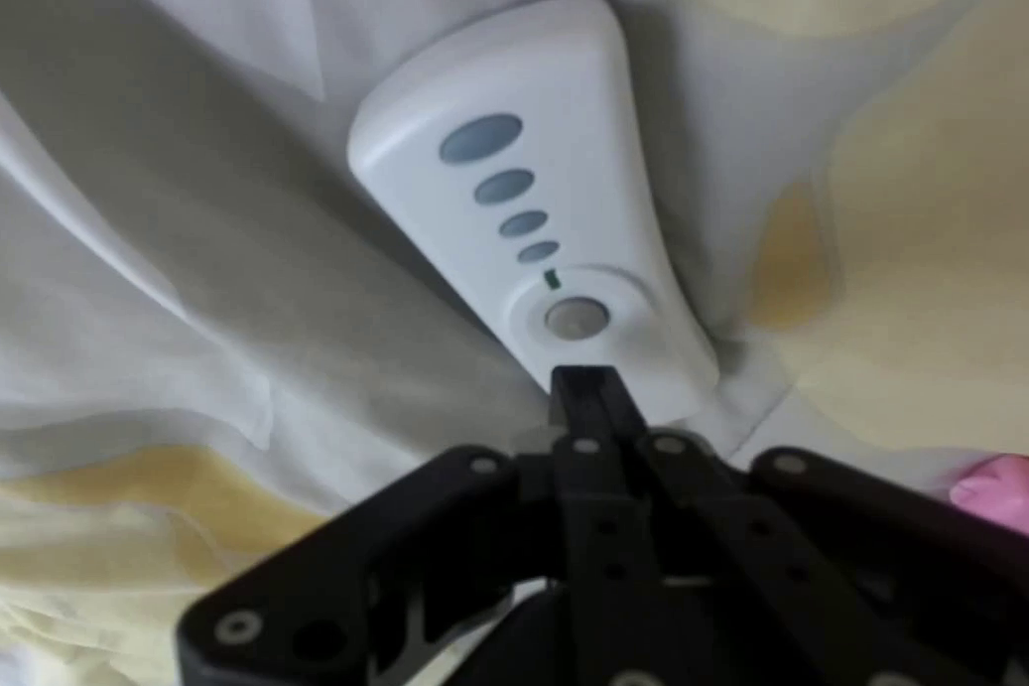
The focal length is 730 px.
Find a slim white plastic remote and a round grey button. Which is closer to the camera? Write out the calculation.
Slim white plastic remote: pixel (494, 148), depth ≈ 14.4 cm
Round grey button: pixel (578, 317), depth ≈ 17.5 cm
Depths: 14.4 < 17.5
Answer: slim white plastic remote
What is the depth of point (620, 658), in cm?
7.2
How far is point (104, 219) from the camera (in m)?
0.146
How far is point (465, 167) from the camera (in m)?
0.147
